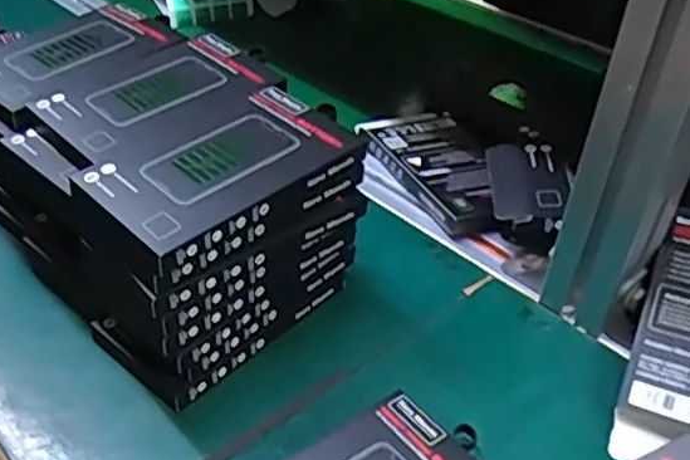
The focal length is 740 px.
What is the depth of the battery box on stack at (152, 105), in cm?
43.6
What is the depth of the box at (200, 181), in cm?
37.7
